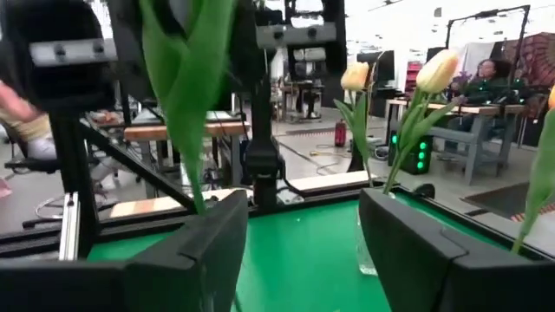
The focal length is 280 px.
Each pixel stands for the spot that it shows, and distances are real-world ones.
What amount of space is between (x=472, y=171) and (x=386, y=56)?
180.2cm

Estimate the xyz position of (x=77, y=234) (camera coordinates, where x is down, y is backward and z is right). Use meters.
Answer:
(0.145, -0.506, -0.361)

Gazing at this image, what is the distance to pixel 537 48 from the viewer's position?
3248 mm

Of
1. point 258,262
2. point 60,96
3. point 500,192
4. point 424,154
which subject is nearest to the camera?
point 60,96

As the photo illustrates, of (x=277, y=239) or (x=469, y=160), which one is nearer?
(x=277, y=239)

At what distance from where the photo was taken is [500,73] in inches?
121.81

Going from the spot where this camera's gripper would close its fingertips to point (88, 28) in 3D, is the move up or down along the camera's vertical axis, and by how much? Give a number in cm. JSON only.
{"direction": "up", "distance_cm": 9.3}

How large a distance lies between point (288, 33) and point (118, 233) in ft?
1.846

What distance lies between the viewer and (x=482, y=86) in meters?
3.116

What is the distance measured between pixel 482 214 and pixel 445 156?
1.259 m

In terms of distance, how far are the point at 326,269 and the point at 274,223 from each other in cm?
17.7

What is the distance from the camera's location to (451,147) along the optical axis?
345.1 cm

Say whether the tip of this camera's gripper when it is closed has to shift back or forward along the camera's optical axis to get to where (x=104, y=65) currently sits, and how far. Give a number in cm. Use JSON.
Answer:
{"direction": "forward", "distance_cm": 6.2}

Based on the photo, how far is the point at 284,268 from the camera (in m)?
0.465

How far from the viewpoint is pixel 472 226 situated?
1.873 ft

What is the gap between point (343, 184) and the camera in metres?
0.785

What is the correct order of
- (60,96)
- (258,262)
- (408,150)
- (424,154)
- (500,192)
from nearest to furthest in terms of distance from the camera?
1. (60,96)
2. (408,150)
3. (258,262)
4. (500,192)
5. (424,154)

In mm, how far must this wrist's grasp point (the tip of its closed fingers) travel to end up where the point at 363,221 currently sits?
23

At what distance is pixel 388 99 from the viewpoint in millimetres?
3857

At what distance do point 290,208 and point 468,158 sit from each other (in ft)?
10.376

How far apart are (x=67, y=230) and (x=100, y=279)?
0.592 m

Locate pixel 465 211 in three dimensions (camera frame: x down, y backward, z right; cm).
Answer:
(49.4, -241.4, 162.9)

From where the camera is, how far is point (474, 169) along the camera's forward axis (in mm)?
3124

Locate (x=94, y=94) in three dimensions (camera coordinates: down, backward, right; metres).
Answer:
(-0.037, -0.172, -0.112)

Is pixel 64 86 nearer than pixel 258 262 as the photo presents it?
Yes

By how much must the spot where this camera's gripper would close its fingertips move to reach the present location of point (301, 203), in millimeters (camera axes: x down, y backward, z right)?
(98, -572, 49)

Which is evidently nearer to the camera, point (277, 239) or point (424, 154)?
point (277, 239)
